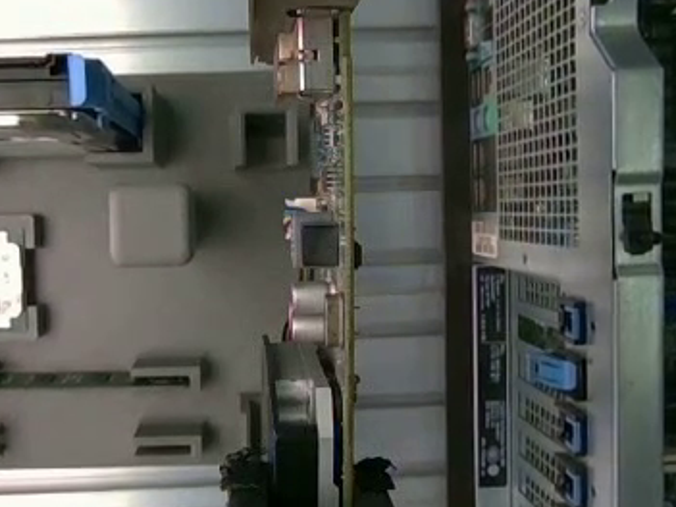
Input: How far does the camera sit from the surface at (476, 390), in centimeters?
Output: 41.1 cm
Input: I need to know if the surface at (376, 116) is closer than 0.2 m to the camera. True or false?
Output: false
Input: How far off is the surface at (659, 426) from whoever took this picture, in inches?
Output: 10.3 in
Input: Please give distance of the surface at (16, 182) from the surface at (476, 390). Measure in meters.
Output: 0.268 m
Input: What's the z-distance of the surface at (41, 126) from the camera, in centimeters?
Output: 25.9 cm
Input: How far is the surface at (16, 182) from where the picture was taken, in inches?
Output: 15.2 in
